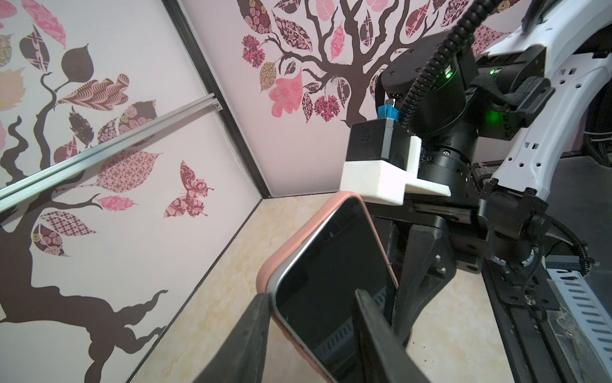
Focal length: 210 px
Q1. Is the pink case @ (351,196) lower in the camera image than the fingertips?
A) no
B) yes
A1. A

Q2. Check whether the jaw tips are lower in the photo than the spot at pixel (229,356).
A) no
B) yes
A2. A

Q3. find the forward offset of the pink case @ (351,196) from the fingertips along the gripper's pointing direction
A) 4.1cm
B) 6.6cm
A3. A

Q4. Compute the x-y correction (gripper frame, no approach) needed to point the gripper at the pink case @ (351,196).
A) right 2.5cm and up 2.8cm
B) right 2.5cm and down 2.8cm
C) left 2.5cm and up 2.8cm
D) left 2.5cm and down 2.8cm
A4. A

